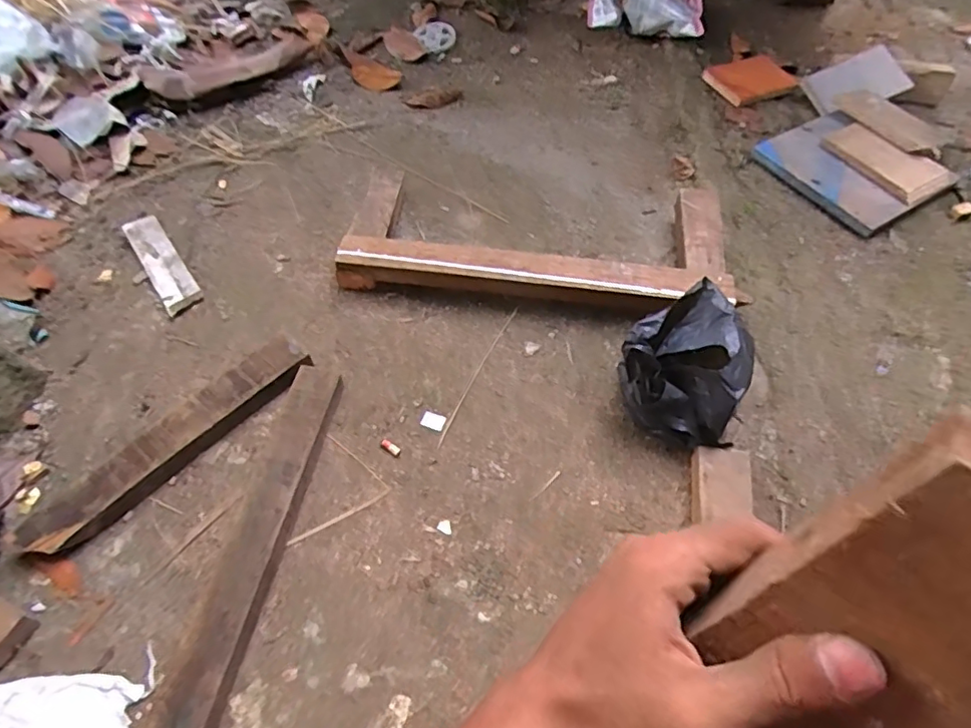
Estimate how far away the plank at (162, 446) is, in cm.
74.7
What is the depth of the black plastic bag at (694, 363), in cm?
73.9
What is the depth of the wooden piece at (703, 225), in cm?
91.3
